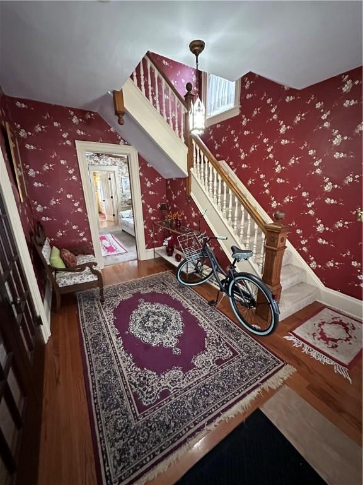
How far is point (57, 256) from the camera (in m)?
2.52
